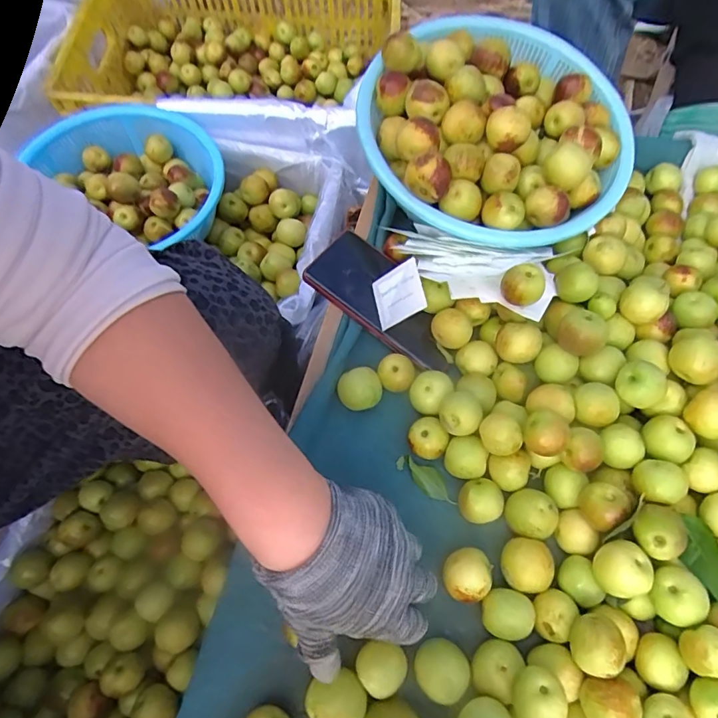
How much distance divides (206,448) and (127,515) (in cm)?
32.7

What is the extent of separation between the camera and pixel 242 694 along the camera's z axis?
14.15 inches

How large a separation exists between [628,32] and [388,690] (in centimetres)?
84.7

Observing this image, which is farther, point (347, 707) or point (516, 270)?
point (516, 270)

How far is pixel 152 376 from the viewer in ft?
0.934

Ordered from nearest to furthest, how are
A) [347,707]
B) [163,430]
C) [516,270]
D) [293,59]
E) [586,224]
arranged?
1. [163,430]
2. [347,707]
3. [516,270]
4. [586,224]
5. [293,59]

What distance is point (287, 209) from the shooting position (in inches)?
27.89

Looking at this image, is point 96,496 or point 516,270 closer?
point 516,270

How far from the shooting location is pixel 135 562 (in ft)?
1.794

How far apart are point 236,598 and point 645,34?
1390 millimetres

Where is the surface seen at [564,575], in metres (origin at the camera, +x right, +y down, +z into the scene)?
(0.158, 0.165, 0.371)

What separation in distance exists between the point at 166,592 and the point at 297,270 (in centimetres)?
40.5

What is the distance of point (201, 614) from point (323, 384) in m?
0.266

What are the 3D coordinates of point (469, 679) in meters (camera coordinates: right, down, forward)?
(0.078, 0.222, 0.345)

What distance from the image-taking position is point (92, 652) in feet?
1.652

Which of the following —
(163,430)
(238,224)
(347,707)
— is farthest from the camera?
(238,224)

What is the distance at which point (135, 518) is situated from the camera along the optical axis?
54.5cm

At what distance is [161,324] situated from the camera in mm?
297

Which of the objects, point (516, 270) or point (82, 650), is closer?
point (516, 270)

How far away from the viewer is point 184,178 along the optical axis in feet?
2.260

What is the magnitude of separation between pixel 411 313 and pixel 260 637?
282 mm

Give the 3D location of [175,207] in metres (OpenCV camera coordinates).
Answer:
(-0.237, -0.198, 0.643)

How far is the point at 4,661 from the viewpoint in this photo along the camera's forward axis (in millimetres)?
500
